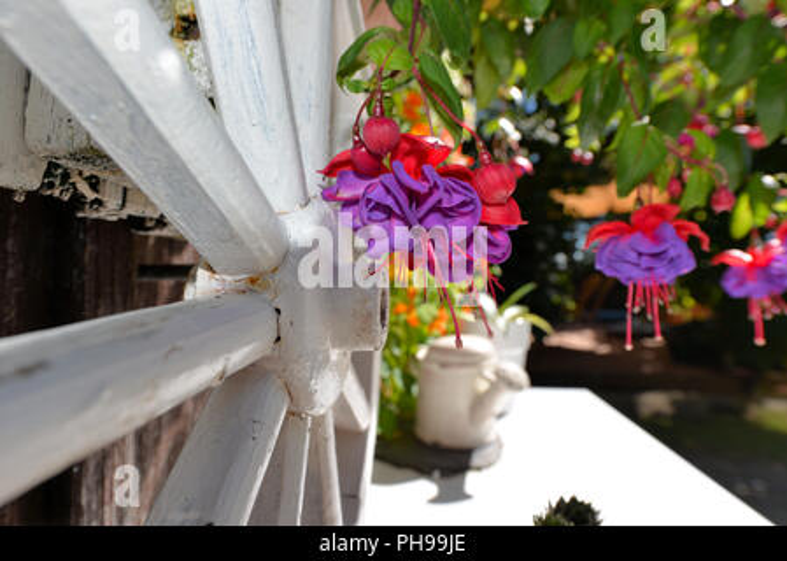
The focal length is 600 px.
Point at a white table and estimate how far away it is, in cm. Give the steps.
Location: (561, 468)
Edge pixels: (375, 479), (768, 521)
Span in the image = √((768 - 375)² + (521 - 479)²) = 395 px
Real span ≈ 45.0 cm
Distance = focal length × real span / span in the image = 600 × 45.0 / 395 = 68.4 cm
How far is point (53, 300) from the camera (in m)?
0.370
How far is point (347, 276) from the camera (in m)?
0.302
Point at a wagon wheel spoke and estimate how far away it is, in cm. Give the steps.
Location: (225, 453)
Edge pixels: (184, 523), (272, 376)
Span in the image = √((272 - 184)² + (523 - 376)²) = 171 px
Real span ≈ 7.2 cm
Distance = focal length × real span / span in the image = 600 × 7.2 / 171 = 25.3 cm
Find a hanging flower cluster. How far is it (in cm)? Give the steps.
Location: (425, 198)
Edge pixels: (337, 155), (510, 246)
Span in the image = √((510 - 337)² + (246 - 155)²) = 195 px
Real span ≈ 7.8 cm
Distance = focal length × real span / span in the image = 600 × 7.8 / 195 = 24.0 cm
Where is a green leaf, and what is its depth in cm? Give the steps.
Location: (442, 90)
Edge pixels: (426, 51), (460, 141)
Span in the image = √((460 - 426)² + (141 - 51)²) = 96 px
Real span ≈ 4.2 cm
Distance = focal length × real span / span in the image = 600 × 4.2 / 96 = 26.2 cm
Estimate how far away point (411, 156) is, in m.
0.242
